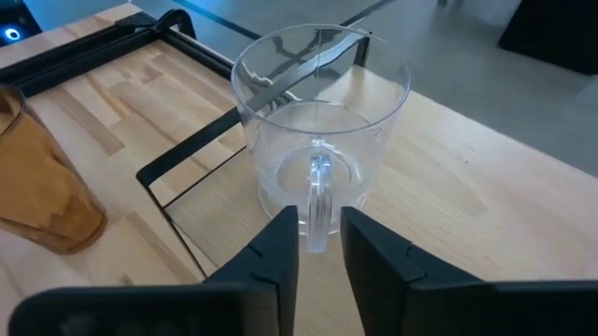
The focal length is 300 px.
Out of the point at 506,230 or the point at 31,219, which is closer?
the point at 506,230

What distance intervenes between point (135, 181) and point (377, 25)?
2427 mm

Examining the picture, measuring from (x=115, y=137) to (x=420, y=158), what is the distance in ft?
1.298

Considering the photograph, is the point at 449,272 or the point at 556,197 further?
the point at 556,197

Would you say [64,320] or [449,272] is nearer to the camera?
[64,320]

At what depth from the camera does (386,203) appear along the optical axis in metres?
0.182

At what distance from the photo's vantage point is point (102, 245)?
1.048ft

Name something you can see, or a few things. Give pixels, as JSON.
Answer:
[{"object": "small clear glass cup", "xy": [318, 121]}]

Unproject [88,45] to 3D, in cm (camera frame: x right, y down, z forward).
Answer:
(-36.8, -21.4, 53.1)

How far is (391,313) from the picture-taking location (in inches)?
2.69

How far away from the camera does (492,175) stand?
7.69 inches

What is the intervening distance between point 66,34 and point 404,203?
2.315 ft

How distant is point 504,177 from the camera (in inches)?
7.63

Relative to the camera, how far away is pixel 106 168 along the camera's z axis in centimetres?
38.3

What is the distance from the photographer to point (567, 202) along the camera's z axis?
183 mm

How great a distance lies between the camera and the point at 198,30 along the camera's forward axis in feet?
7.609

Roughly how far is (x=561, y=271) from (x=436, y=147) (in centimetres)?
9.6

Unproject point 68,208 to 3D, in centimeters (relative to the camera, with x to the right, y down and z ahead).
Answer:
(-20.9, 3.8, 27.6)
